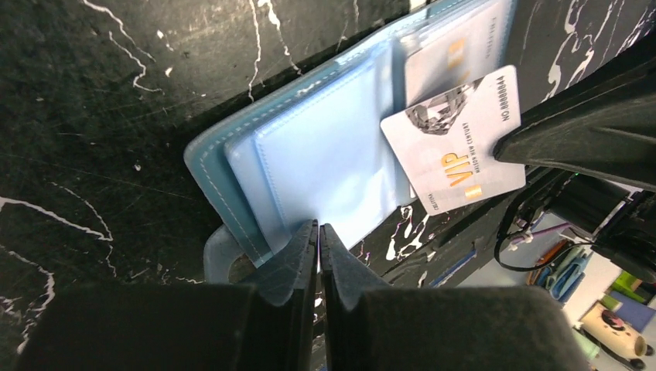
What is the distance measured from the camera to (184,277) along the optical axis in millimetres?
132

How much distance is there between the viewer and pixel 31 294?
0.324ft

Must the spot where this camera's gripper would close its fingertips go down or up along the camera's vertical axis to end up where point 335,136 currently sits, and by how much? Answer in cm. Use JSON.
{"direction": "up", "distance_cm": 3.7}

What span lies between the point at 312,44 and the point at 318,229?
0.073 meters

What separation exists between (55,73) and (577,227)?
47.8 centimetres

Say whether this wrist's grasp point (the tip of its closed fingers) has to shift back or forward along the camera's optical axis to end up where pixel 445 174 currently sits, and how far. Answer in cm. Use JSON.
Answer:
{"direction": "forward", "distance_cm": 1.9}

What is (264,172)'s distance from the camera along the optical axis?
0.371 ft

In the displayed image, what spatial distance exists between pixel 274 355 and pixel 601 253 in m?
0.434

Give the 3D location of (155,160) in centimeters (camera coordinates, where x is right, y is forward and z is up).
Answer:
(-4.9, 9.9, 0.8)

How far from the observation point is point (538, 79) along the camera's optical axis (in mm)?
221

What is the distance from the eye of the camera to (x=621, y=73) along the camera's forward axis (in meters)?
0.129

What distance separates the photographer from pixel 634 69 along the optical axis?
12.6 centimetres

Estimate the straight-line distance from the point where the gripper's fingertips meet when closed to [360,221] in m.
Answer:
0.031

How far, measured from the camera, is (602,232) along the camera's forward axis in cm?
35.7

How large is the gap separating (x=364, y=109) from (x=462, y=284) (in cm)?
36.9

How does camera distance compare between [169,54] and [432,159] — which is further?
[432,159]

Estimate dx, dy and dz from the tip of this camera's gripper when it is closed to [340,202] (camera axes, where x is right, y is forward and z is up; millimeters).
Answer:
(11, 2, 11)

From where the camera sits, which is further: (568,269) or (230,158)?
(568,269)

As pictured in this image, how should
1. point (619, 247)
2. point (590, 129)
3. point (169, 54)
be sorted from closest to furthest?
point (169, 54)
point (590, 129)
point (619, 247)

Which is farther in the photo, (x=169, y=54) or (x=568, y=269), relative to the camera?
(x=568, y=269)

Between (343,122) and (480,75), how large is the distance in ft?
0.254

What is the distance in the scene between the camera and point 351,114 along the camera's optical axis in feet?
0.405

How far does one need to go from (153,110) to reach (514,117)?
0.455 feet

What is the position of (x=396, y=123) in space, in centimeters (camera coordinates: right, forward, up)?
(3.1, 13.8, 2.7)

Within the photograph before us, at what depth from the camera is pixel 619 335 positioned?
2.326 m

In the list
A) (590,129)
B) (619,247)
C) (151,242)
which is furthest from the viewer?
(619,247)

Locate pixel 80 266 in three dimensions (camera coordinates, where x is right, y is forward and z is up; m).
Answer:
(-0.075, 0.103, -0.024)
